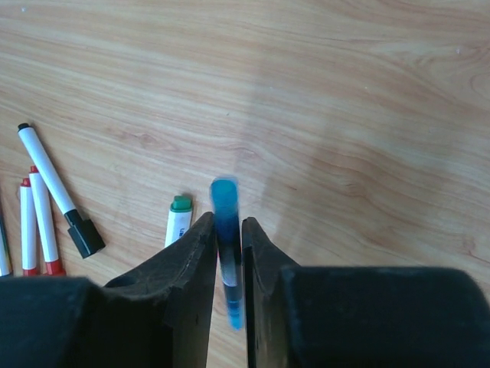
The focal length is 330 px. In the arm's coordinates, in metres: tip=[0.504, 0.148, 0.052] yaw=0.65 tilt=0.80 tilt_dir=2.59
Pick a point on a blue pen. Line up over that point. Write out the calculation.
Blue pen: pixel (223, 189)
Spot straight below the gripper: (252, 206)
Error right in the picture ≈ 0.012 m (measured parallel to the ground, though from here the point appears left of the landing spot)
Error up in the picture ≈ 0.021 m
Picture right, in the arm's axes = (cos(yaw), sin(yaw)) = (cos(0.65), sin(0.65)) = (0.796, 0.605)
Picture up, in the arm's axes = (-sin(yaw), cos(yaw)) = (-0.605, 0.796)
Move = error right × picture right + error up × picture up = 0.012 × (0.796, 0.605) + 0.021 × (-0.605, 0.796) = (-0.003, 0.024) m
New position = tip + move = (0.504, 0.148) + (-0.003, 0.024) = (0.501, 0.172) m
Length of the move = √((-0.003)² + 0.024²) = 0.024 m
Lined up already (within 0.02 m)? 0.024 ≥ 0.02, so no
